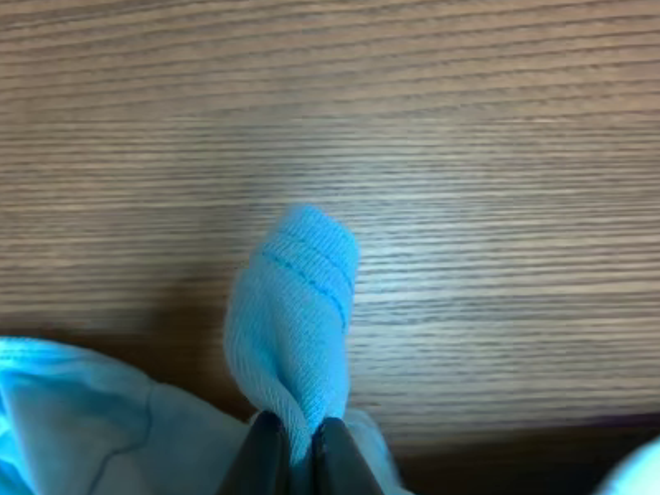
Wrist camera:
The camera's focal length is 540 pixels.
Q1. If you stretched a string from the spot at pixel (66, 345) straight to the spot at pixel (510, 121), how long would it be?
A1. The distance is about 214 mm.

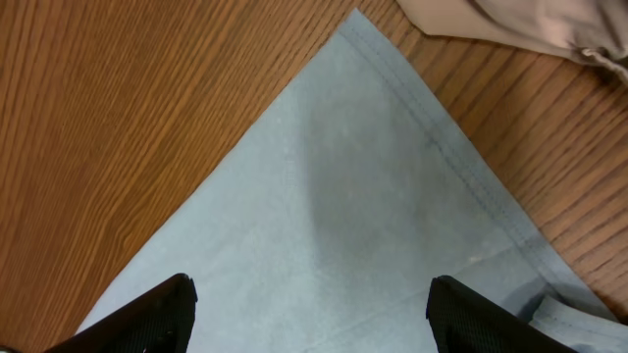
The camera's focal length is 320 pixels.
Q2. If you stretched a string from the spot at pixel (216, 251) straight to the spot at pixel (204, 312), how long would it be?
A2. The distance is about 56 mm.

